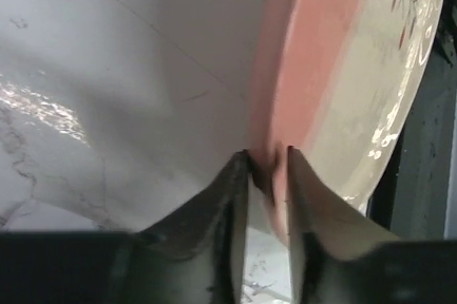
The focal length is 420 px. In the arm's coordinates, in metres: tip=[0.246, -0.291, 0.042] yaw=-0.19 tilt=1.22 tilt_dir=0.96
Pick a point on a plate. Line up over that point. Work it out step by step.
Plate: at (349, 11)
Spot straight below the gripper: (201, 160)
Offset right in the picture ≈ 0.030 m
Offset up in the picture ≈ 0.060 m
Picture right, in the arm's axes = (cos(yaw), sin(yaw)) = (cos(-0.19), sin(-0.19)) = (0.982, -0.189)
Picture up, in the arm's axes = (-sin(yaw), cos(yaw)) = (0.189, 0.982)
Move = offset right × picture right + offset up × picture up = 0.030 × (0.982, -0.189) + 0.060 × (0.189, 0.982) = (0.041, 0.053) m
New position = tip + move = (0.246, -0.291) + (0.041, 0.053) = (0.287, -0.238) m
Length of the move = √(0.041² + 0.053²) = 0.067 m
Lined up already (within 0.02 m)? 0.067 ≥ 0.02, so no
